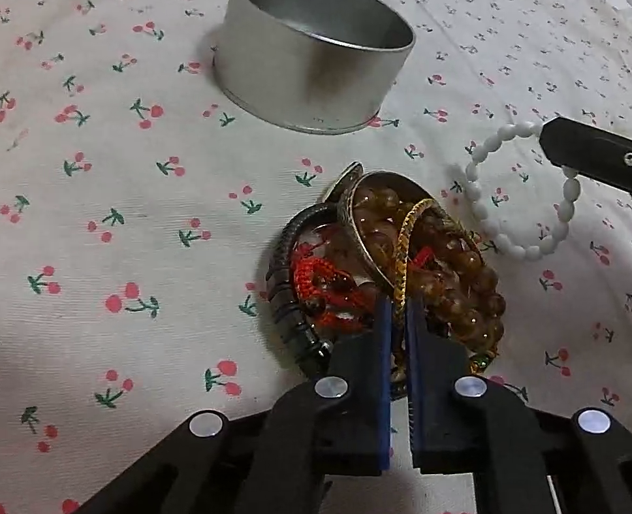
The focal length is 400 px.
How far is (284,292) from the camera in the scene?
0.419 feet

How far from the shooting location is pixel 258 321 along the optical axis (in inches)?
5.41

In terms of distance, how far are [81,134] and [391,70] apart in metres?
0.147

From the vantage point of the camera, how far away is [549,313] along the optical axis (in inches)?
6.55

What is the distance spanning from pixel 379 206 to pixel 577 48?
41.6cm

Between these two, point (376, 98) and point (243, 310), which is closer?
point (243, 310)

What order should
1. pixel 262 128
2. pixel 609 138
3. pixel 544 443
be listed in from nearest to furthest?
pixel 544 443 < pixel 609 138 < pixel 262 128

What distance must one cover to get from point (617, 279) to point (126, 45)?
30.0cm

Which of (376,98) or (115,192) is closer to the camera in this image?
(115,192)

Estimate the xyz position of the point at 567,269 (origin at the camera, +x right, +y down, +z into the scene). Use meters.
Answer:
(0.130, 0.010, 0.181)

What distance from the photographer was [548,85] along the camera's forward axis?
0.271m

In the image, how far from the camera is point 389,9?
19.8 centimetres

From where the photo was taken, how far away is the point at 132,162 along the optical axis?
148 millimetres

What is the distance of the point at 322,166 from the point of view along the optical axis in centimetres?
17.6

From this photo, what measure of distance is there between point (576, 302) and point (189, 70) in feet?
0.751

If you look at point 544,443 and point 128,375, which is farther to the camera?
point 128,375

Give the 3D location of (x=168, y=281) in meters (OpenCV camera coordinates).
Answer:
(-0.052, 0.010, 0.134)

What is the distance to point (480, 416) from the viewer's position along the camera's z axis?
0.068 m

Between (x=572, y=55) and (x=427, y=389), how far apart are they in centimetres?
43.5

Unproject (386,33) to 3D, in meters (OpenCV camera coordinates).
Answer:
(0.037, -0.126, 0.200)

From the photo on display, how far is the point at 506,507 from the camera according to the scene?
4.6 cm

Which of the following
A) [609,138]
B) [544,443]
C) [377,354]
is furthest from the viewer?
[609,138]

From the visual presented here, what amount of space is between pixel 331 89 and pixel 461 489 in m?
0.170
